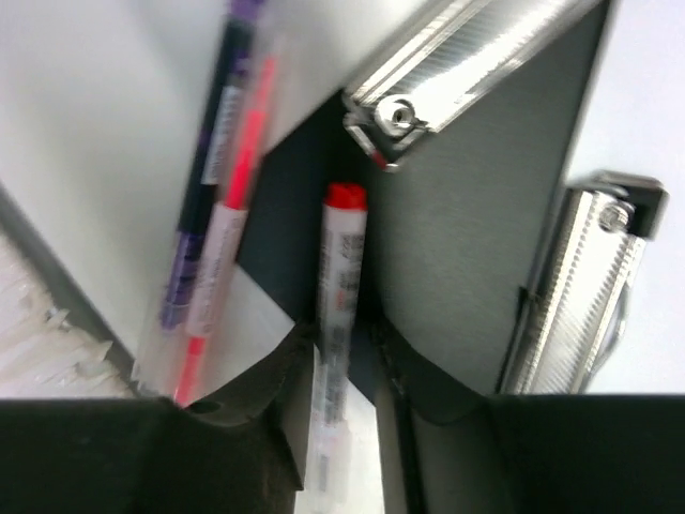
red-capped pen (x, y) = (x=343, y=258)
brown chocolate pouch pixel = not found
